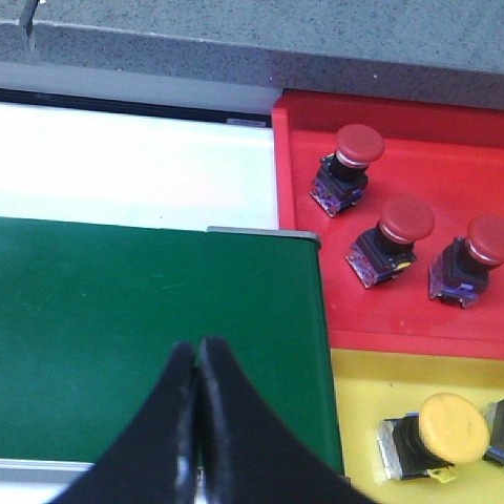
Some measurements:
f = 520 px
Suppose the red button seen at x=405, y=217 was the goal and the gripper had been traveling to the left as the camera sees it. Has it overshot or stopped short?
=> Overshot
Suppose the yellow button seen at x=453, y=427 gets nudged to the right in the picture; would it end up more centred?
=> No
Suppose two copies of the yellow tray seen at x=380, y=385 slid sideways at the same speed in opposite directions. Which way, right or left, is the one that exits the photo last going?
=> Left
